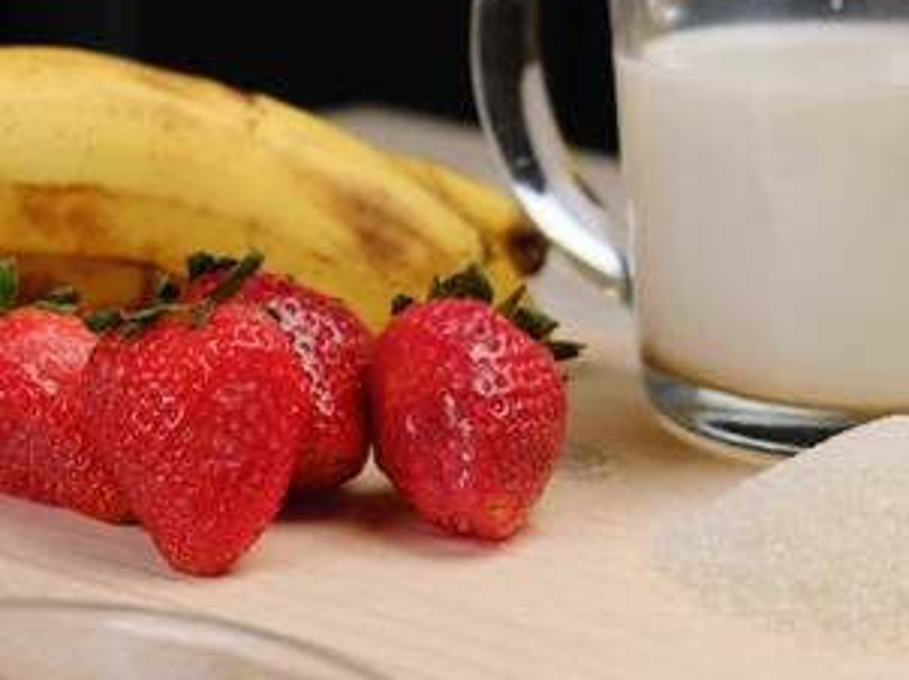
How wide does the strawberry located at column 200, row 422 measure in cm? No need to be exact. -> Roughly 4 cm.
Can you tell me whether the glass handle or the strawberry located at column 200, row 422 is closer to the camera? -> The strawberry.
At what distance from the camera does the milk located at column 847, row 209 appear in cm? No need to be exact. -> Roughly 53 cm.
What distance separates the milk located at column 847, row 209 from the glass handle located at column 528, row 82 in cm? No need to be exact. -> Roughly 9 cm.
